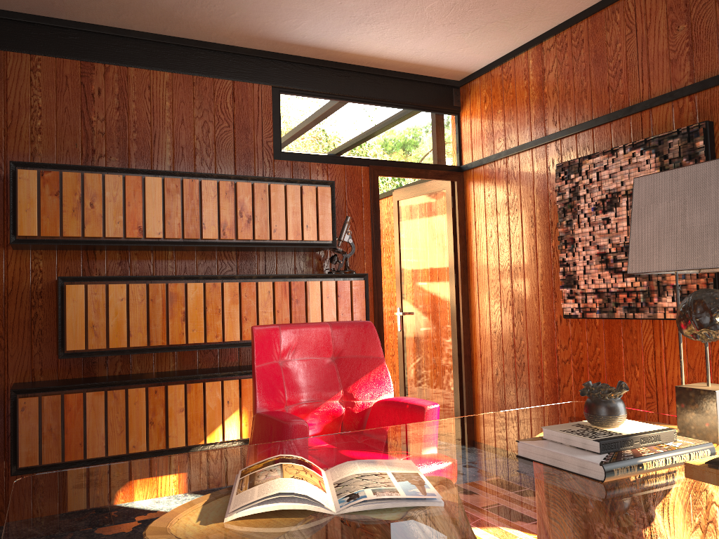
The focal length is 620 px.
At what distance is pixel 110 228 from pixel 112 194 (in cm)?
17

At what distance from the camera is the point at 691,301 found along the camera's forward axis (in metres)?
1.70

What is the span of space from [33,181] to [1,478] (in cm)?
146

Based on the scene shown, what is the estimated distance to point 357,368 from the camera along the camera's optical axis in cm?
266

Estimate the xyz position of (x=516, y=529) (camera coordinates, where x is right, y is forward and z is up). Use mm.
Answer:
(272, 1081, -452)

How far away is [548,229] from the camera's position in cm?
365

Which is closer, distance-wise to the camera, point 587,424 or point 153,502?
point 153,502

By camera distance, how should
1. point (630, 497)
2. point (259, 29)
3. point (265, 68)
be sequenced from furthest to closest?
point (265, 68), point (259, 29), point (630, 497)

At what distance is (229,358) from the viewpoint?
141 inches

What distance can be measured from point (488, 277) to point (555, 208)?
0.75 m

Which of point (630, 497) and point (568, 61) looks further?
point (568, 61)

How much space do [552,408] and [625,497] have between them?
3.33 ft

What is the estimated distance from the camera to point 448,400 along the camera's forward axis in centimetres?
446

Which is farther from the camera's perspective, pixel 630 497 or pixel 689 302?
pixel 689 302

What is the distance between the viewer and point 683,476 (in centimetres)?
136

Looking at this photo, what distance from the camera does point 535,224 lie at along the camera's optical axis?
3.75 m

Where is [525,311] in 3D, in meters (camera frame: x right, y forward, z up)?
(1.02, 3.83, -0.26)

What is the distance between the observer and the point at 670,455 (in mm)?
1421

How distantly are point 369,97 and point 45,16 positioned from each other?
1.92 m

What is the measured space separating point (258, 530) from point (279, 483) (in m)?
0.13

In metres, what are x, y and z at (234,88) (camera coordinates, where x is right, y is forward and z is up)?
(-0.74, 3.70, 1.08)

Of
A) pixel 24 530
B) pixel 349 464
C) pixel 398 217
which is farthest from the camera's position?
pixel 398 217

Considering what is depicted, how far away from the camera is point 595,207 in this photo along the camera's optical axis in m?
3.25
